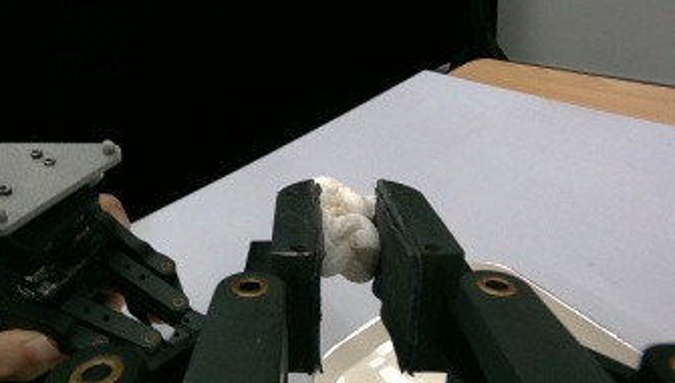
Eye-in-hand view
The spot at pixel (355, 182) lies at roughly 46.5 centimeters from the camera.
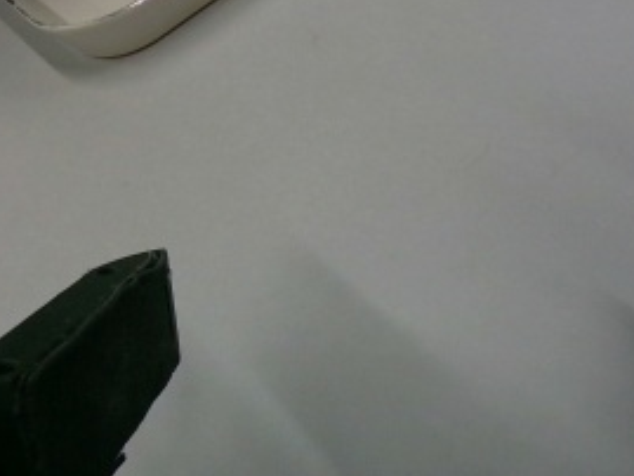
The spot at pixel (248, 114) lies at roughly 16.2 centimeters from the camera.
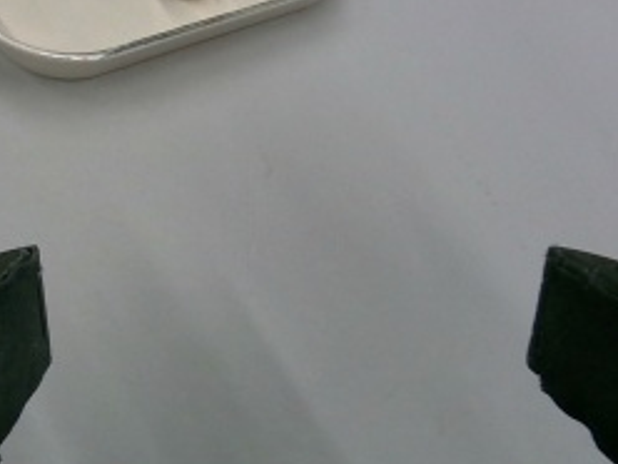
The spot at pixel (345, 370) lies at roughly 16.0 centimeters from the camera.
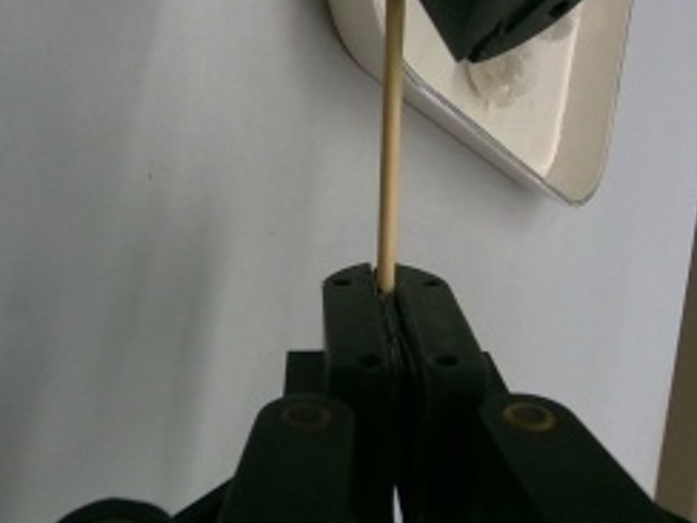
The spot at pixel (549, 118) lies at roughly 23.6 centimeters from the camera.
